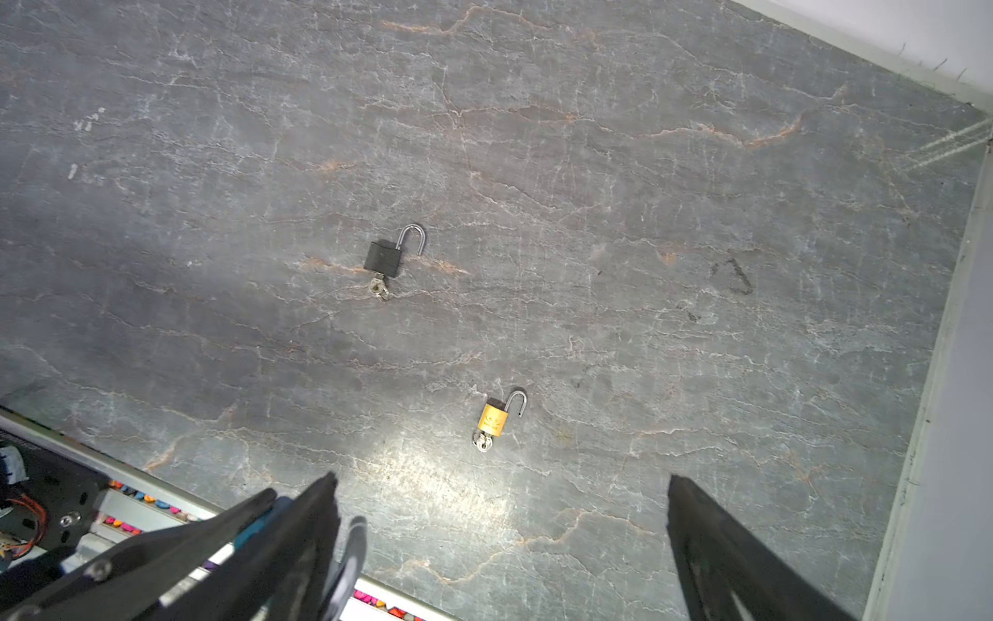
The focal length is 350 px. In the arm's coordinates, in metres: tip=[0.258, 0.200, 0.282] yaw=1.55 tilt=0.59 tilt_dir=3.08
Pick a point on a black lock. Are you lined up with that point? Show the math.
Black lock: at (384, 257)
Spot straight below the gripper: (492, 385)
Gap right in the image ≈ -0.113 m
Gap up in the image ≈ 0.125 m
Image right, in the arm's axes = (cos(yaw), sin(yaw)) = (cos(1.55), sin(1.55)) = (0.021, 1.000)
Image up, in the arm's axes = (-sin(yaw), cos(yaw)) = (-1.000, 0.021)
Move = gap right × image right + gap up × image up = -0.113 × (0.021, 1.000) + 0.125 × (-1.000, 0.021) = (-0.127, -0.110) m
New position = tip + move = (0.258, 0.200) + (-0.127, -0.110) = (0.131, 0.090) m
Length of the move = √((-0.127)² + (-0.110)²) = 0.168 m
Lined up (within 0.02 m)? 0.168 ≥ 0.02, so no
